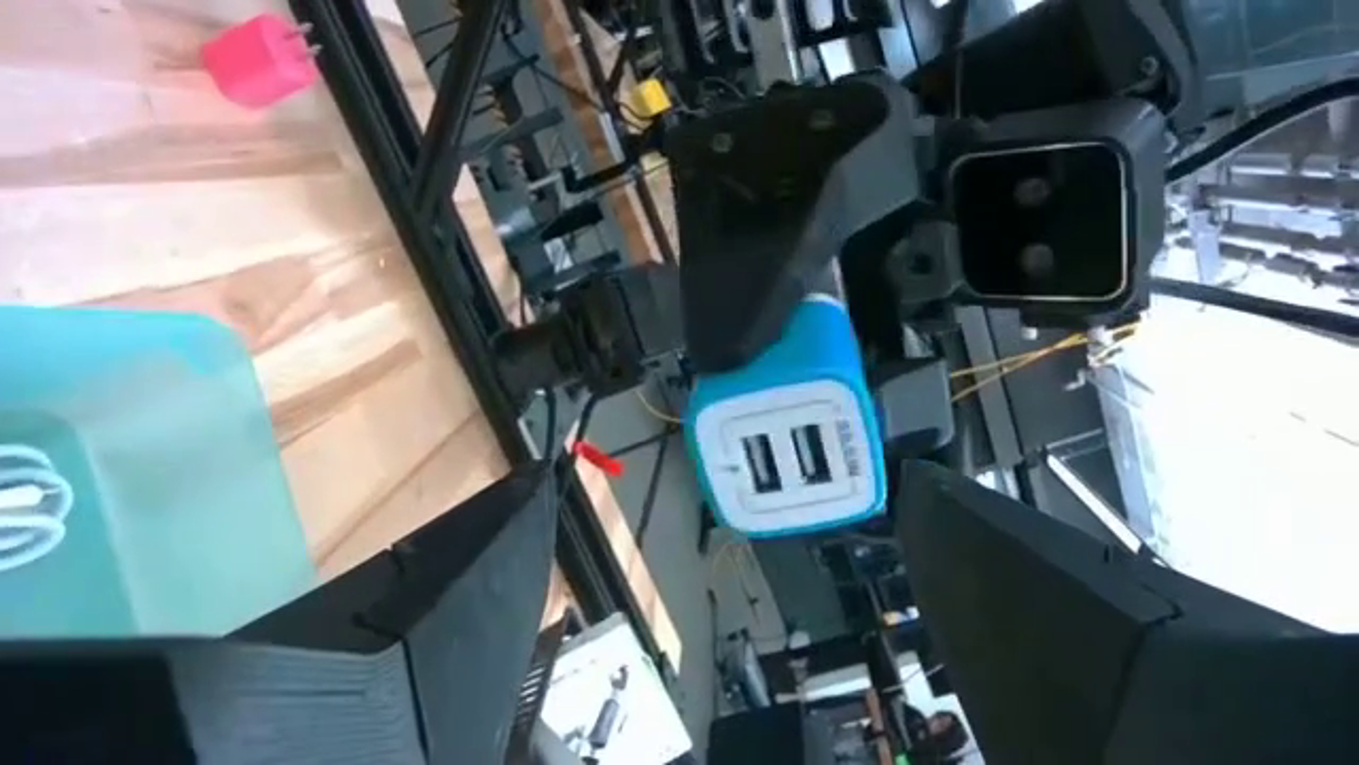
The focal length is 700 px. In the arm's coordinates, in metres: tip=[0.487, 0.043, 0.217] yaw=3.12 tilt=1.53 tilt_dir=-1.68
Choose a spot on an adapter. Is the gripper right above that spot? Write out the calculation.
Adapter: at (780, 417)
Where the gripper would land: left of the image
Error right in the image: about -0.003 m
Error up in the image: about 0.014 m
Image right, in the arm's axes = (cos(yaw), sin(yaw)) = (cos(3.12), sin(3.12)) = (-1.000, 0.022)
Image up, in the arm's axes = (-sin(yaw), cos(yaw)) = (-0.022, -1.000)
Move = error right * image right + error up * image up = -0.003 * (-1.000, 0.022) + 0.014 * (-0.022, -1.000) = (0.003, -0.014) m
Target = tip + move = (0.487, 0.043) + (0.003, -0.014) = (0.490, 0.029) m
Distance to move = sqrt(0.003^2 + (-0.014)^2) = 0.014 m
Lined up (within 0.02 m)? 0.014 < 0.02, so yes
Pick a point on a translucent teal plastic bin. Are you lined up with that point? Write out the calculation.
Translucent teal plastic bin: at (130, 389)
Where the gripper would land: left of the image
Error right in the image: about -0.040 m, ignoring height (the point only appears right of the landing spot because of the viewpoint)
Error up in the image: about 0.112 m
Image right, in the arm's axes = (cos(yaw), sin(yaw)) = (cos(3.12), sin(3.12)) = (-1.000, 0.022)
Image up, in the arm's axes = (-sin(yaw), cos(yaw)) = (-0.022, -1.000)
Move = error right * image right + error up * image up = -0.040 * (-1.000, 0.022) + 0.112 * (-0.022, -1.000) = (0.038, -0.113) m
Target = tip + move = (0.487, 0.043) + (0.038, -0.113) = (0.525, -0.070) m
Distance to move = sqrt(0.038^2 + (-0.113)^2) = 0.119 m
Lined up (within 0.02 m)? 0.119 >= 0.02, so no
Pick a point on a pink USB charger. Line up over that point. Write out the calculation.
Pink USB charger: at (257, 56)
Where the gripper would land: left of the image
Error right in the image: about -0.144 m, ignoring height (the point only appears right of the landing spot because of the viewpoint)
Error up in the image: about 0.309 m
Image right, in the arm's axes = (cos(yaw), sin(yaw)) = (cos(3.12), sin(3.12)) = (-1.000, 0.022)
Image up, in the arm's axes = (-sin(yaw), cos(yaw)) = (-0.022, -1.000)
Move = error right * image right + error up * image up = -0.144 * (-1.000, 0.022) + 0.309 * (-0.022, -1.000) = (0.137, -0.312) m
Target = tip + move = (0.487, 0.043) + (0.137, -0.312) = (0.624, -0.269) m
Distance to move = sqrt(0.137^2 + (-0.312)^2) = 0.341 m
Lined up to begin with (within 0.02 m)? 0.341 >= 0.02, so no
